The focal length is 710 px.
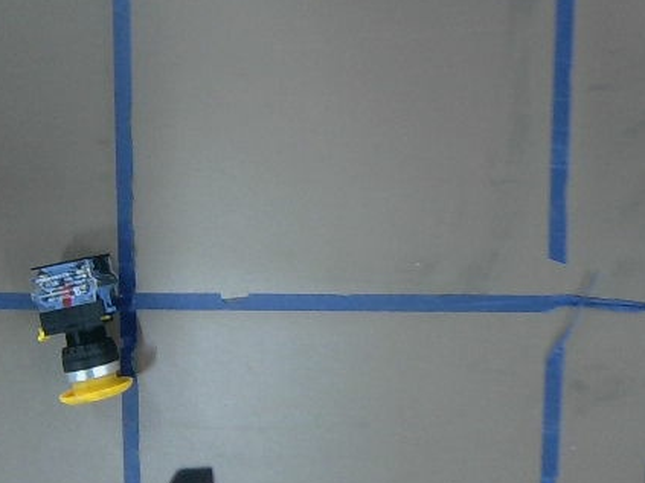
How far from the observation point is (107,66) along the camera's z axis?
41.9 centimetres

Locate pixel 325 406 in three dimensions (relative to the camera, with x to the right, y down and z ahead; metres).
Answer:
(0.002, 0.098, 0.426)

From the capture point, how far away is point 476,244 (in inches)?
15.90

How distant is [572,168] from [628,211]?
40mm

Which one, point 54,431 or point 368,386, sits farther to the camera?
point 54,431

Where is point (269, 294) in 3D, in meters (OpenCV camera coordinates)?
(-0.031, 0.031, 0.422)

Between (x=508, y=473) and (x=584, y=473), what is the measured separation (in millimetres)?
45

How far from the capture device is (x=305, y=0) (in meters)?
0.401

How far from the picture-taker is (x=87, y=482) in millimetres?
450

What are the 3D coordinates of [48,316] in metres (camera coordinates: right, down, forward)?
(-0.152, 0.041, 0.407)

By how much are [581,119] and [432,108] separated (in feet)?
0.277

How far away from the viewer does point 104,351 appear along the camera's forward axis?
41.3 cm

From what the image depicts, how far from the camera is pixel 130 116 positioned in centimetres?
42.1

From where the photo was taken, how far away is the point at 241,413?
433 millimetres

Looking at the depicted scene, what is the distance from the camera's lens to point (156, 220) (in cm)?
42.6

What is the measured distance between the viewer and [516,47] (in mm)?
389

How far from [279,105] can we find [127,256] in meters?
0.128

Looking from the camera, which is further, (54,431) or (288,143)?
(54,431)

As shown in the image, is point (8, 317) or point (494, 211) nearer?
point (494, 211)

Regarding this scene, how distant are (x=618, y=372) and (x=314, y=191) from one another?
0.206m
